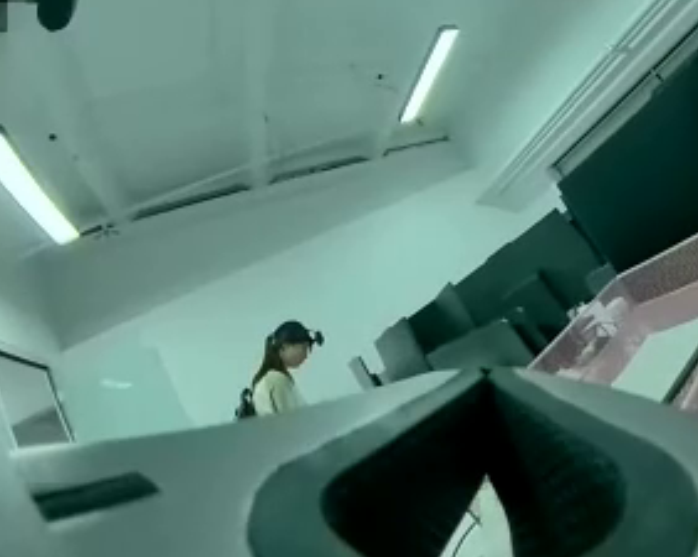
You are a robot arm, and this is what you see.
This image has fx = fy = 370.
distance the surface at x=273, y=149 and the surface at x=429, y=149 192.4cm
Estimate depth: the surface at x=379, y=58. 311.4cm
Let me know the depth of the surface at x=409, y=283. 388.3cm
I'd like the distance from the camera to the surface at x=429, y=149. 449.1cm
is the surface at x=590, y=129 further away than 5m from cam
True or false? false
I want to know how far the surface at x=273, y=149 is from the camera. 380.2cm
